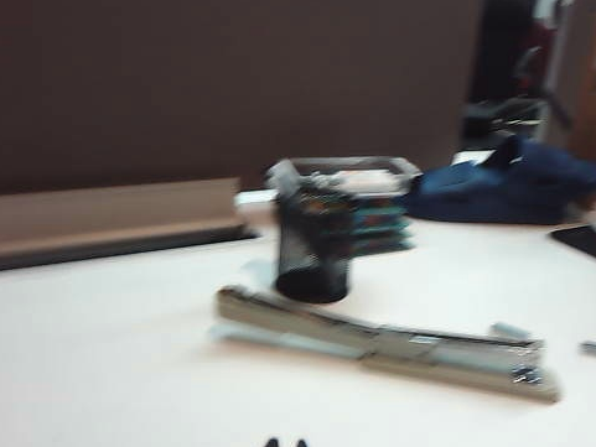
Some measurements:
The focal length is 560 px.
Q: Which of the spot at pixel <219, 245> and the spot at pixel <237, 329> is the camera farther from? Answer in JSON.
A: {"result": "spot at pixel <219, 245>"}
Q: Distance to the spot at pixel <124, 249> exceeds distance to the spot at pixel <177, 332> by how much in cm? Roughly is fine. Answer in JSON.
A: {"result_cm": 17}
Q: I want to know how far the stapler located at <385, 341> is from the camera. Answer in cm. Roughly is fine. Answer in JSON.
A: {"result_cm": 46}
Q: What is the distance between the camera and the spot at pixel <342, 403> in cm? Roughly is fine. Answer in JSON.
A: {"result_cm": 42}
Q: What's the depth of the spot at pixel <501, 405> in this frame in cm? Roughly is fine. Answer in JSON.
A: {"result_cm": 42}
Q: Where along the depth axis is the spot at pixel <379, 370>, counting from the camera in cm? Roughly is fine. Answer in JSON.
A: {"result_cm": 46}
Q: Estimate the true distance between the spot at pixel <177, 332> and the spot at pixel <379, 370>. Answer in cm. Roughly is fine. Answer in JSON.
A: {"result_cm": 18}
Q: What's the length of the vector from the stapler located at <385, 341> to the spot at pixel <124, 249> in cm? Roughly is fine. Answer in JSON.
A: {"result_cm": 36}
